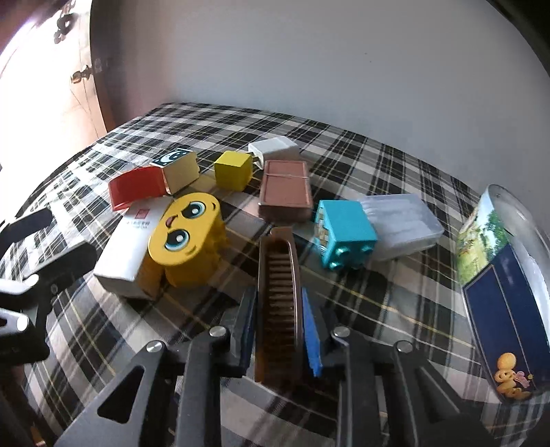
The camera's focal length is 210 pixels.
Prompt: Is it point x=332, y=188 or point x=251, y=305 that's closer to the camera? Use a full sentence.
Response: Looking at point x=332, y=188 and point x=251, y=305, what sits nearer the lens is point x=251, y=305.

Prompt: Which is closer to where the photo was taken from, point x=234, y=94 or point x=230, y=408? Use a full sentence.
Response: Of point x=234, y=94 and point x=230, y=408, the camera is closer to point x=230, y=408.

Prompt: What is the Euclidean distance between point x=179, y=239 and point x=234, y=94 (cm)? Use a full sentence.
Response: The direct distance between point x=179, y=239 and point x=234, y=94 works out to 39.8 cm.

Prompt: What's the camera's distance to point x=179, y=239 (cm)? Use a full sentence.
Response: The estimated depth of point x=179, y=239 from the camera is 11.7 cm.

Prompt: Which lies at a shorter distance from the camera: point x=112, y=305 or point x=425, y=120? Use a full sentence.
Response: Of point x=112, y=305 and point x=425, y=120, the camera is closer to point x=112, y=305.

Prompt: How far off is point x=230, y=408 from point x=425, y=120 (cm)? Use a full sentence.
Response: The distance of point x=425, y=120 from point x=230, y=408 is about 41.5 cm.

